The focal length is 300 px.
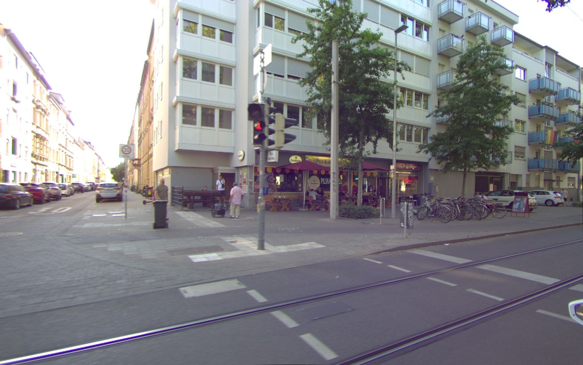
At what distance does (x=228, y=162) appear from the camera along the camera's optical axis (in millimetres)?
20083

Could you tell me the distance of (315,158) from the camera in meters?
20.2

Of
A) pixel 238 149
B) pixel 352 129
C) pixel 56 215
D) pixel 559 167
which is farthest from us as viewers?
pixel 559 167

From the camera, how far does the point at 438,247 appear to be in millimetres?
7648

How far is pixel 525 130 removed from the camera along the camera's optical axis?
1302 inches

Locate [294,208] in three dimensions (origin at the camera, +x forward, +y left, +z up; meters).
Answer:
(18.11, -0.07, -1.36)

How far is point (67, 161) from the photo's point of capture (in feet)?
209

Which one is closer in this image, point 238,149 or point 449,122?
point 238,149

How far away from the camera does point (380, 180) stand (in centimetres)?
2377

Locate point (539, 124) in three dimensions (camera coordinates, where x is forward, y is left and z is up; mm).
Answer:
(34785, -28551, 6754)

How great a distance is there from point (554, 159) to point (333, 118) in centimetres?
3409

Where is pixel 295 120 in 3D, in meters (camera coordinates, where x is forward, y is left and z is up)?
(21.51, -0.16, 4.44)

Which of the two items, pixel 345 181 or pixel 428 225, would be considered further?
pixel 345 181

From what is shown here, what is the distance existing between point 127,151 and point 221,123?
7.09m

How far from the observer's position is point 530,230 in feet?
36.7

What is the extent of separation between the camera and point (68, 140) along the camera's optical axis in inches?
2493

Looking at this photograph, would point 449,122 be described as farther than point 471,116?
Yes

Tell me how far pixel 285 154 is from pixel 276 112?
11.9m

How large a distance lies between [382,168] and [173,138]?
1536 centimetres

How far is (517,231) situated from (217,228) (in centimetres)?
1064

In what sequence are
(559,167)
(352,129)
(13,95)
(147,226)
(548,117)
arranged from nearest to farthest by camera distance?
1. (147,226)
2. (352,129)
3. (13,95)
4. (548,117)
5. (559,167)

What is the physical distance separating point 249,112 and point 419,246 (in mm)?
5383

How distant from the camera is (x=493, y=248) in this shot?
7.57 meters
